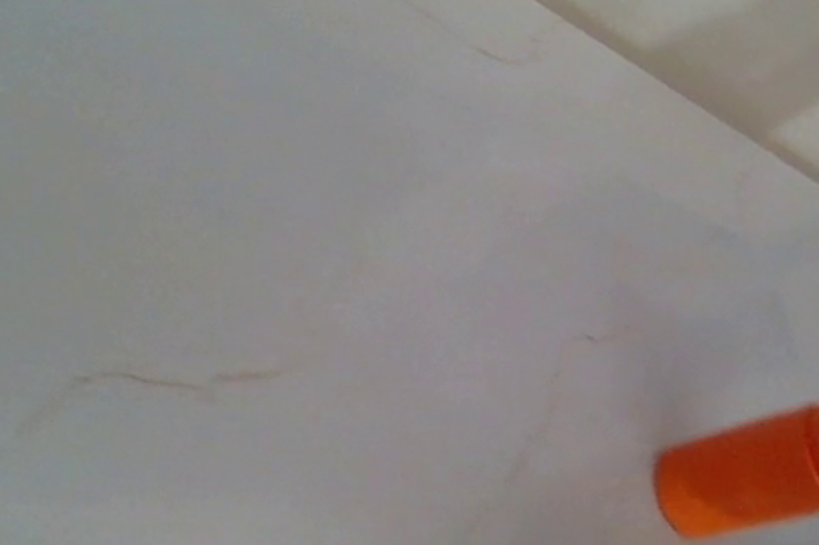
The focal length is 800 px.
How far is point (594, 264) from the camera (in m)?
0.452
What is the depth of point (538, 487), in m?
0.368
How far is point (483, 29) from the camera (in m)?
0.447
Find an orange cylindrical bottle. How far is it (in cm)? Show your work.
Position in the image: (813, 458)
Edges: (764, 418), (787, 517)
Span in the image = sqrt((787 - 764)**2 + (517 - 418)**2) = 102 px
Actual span ~ 4.9 cm
Distance from the camera = focal length * actual span / span in the image = 800 * 4.9 / 102 = 38.4 cm
